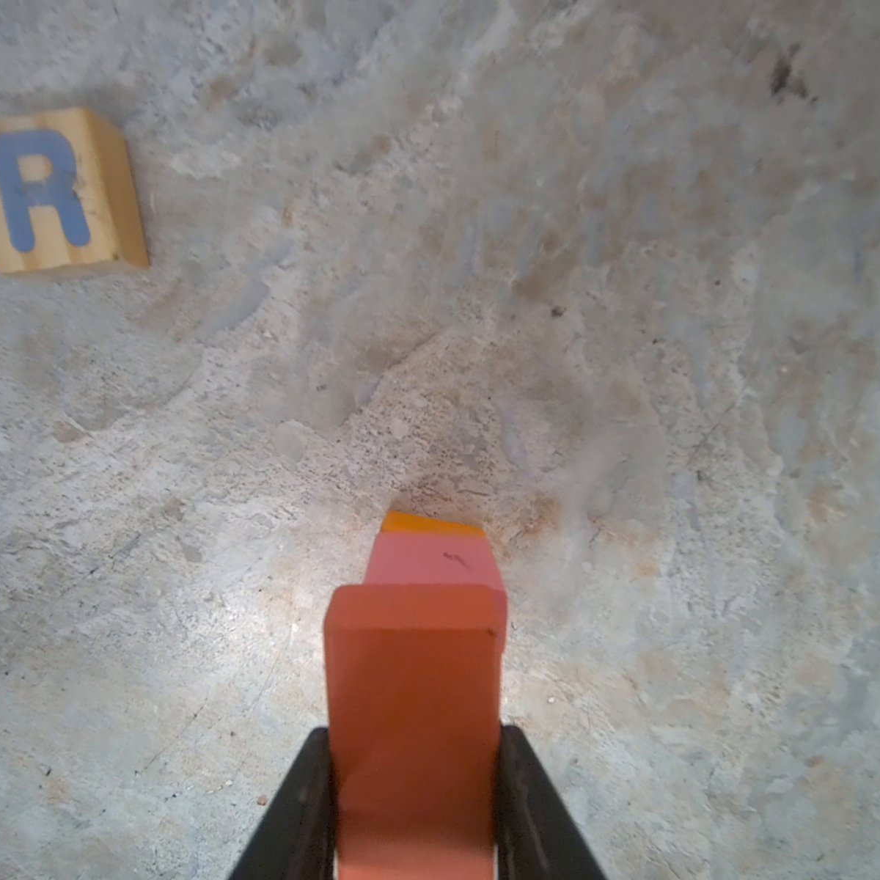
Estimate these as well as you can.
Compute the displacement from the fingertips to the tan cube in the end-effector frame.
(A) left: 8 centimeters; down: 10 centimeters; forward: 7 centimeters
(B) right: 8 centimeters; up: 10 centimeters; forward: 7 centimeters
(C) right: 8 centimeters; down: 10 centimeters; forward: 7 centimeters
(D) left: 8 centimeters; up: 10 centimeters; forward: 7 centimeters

D

